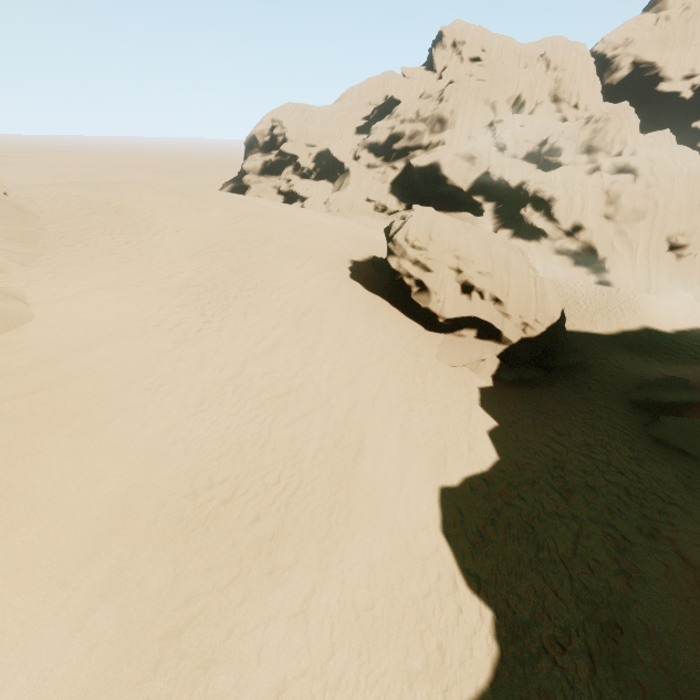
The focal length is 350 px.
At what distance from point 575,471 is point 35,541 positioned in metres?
13.3

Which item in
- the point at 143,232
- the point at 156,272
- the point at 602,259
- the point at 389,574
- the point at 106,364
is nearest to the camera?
the point at 389,574

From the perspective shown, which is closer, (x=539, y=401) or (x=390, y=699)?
(x=390, y=699)

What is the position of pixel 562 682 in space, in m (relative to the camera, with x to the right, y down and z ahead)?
(3.77, 5.91, 6.29)

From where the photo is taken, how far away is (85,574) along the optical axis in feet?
19.2

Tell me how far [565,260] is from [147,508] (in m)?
33.4

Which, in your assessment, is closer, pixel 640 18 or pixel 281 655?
pixel 281 655

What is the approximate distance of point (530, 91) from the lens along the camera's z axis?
159 ft

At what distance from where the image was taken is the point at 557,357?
17.2m

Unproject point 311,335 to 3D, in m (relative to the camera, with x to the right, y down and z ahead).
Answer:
(-1.42, -0.53, 12.97)

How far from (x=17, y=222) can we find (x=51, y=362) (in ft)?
30.4

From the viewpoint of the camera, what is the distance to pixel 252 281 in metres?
15.0

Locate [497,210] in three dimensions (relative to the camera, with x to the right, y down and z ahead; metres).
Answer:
(15.81, -14.99, 37.98)

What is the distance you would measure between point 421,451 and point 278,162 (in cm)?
6719

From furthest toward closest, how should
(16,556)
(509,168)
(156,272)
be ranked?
(509,168), (156,272), (16,556)

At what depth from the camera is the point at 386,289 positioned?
19.5 m

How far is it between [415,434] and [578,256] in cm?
2738

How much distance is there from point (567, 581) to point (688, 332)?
23550mm

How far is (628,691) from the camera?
6.26 meters

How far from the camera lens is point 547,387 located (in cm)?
1546

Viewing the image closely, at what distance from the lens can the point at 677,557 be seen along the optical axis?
27.9ft

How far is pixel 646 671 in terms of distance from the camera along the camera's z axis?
21.2ft

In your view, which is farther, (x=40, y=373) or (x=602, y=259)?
(x=602, y=259)
